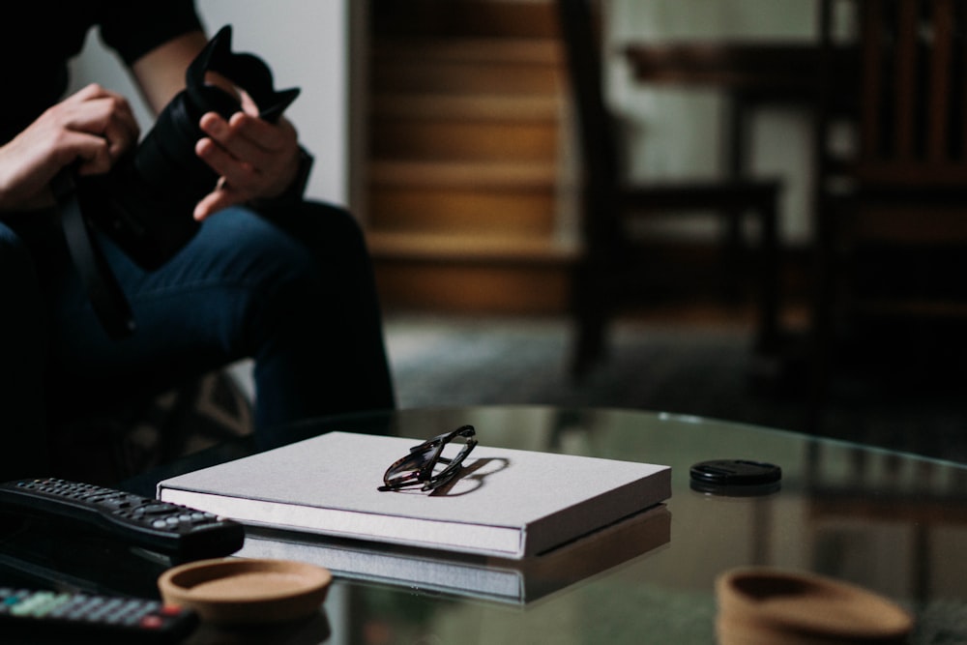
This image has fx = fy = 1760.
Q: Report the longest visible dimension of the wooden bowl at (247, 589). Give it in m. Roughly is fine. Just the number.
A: 0.1
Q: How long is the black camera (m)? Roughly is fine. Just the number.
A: 0.3
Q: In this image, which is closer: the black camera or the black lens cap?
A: black lens cap
